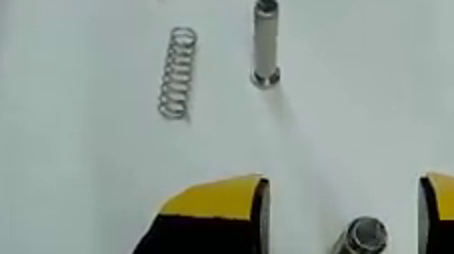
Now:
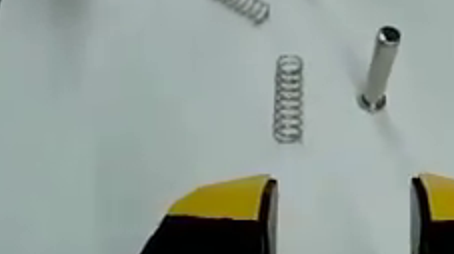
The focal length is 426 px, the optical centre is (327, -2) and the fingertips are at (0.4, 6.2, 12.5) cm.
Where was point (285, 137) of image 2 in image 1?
[171, 112]
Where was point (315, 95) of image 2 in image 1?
[205, 69]
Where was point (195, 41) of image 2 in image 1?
[104, 15]
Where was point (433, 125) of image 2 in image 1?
[346, 102]
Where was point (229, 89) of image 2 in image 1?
[124, 62]
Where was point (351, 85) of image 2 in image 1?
[247, 59]
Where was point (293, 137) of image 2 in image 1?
[179, 112]
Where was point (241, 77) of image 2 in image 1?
[139, 50]
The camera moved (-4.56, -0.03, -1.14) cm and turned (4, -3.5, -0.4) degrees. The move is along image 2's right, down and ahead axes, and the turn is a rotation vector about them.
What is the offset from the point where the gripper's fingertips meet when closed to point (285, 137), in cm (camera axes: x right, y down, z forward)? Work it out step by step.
Match in image 1: (171, 112)
Lens distortion: too large to triangulate
Depth ≈ 21.8 cm
Right of the camera ≈ -2.3 cm
Down from the camera ≈ 7.4 cm
Offset = (right, down, depth) - fingertips = (-2.3, 7.4, 21.8) - (0.4, 6.2, 12.5) = (-2.7, 1.2, 9.3) cm
Between the fingers? no
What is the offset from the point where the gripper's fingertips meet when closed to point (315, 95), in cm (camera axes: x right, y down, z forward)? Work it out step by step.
Match in image 1: (205, 69)
Lens distortion: small
Without the rotation = (205, 69) rotated by (-4, 3.5, 0.4) degrees = (231, 98)
Parallax in x = 231 - 315 = -84 px
Pixels from centre = 231 - 327 = -96 px
Depth = (focal length × move right - pixels from centre × move ahead) / parallax = (426 × (-4.56) - (-96) × (-1.14)) / (-84) = (-1942.56 - 109.44) / (-84) = -2052 / (-84) = 24.4 cm
Right of the camera = (x - centre x) × depth / focal length = (315 - 327) × 24.4 / 426 = -0.7 cm
Down from the camera = (y - centre y) × depth / focal length = (95 - (-2)) × 24.4 / 426 = 5.6 cm
Offset = (right, down, depth) - fingertips = (-0.7, 5.6, 24.4) - (0.4, 6.2, 12.5) = (-1.1, -0.6, 11.9) cm
Between the fingers? no
